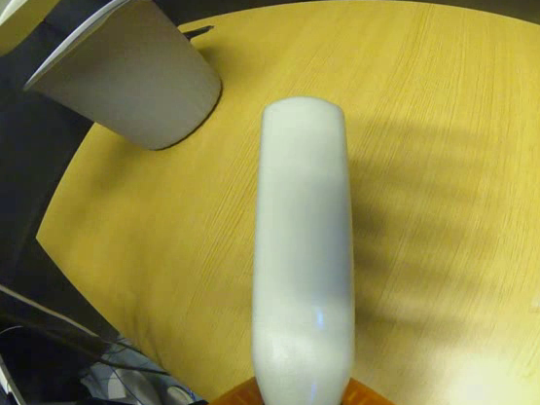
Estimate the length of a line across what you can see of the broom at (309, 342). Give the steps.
Physical size ≈ 3.3 cm
Edge pixels: (252, 342), (353, 342)
Apparent size = 353 − 252 = 101 px
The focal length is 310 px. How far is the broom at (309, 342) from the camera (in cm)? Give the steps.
Depth = focal length × physical size / apparent size = 310 × 3.3 / 101 = 10.1 cm
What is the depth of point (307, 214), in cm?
10.3
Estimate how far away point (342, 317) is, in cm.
9.7
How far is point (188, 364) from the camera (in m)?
0.312
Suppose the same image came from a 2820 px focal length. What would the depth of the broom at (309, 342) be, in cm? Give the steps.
Depth = focal length × physical size / apparent size = 2820 × 3.3 / 101 = 92.1 cm
